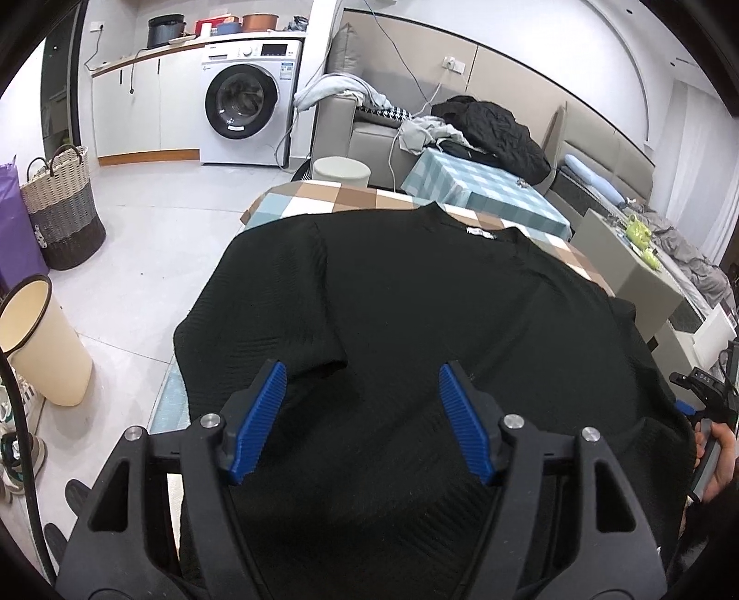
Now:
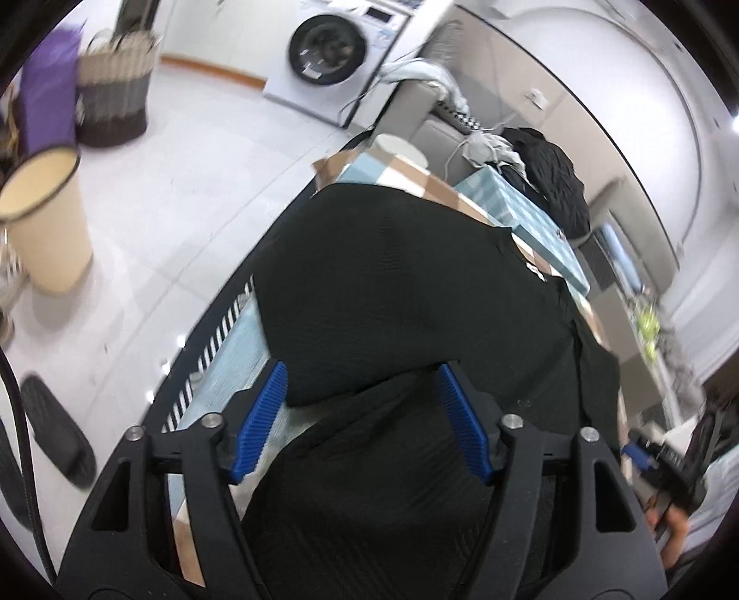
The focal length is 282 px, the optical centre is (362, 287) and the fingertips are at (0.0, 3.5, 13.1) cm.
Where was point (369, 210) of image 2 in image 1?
[269, 247]
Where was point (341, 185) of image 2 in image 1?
[245, 233]
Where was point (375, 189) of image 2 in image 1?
[278, 224]
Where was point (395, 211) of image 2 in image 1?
[296, 237]
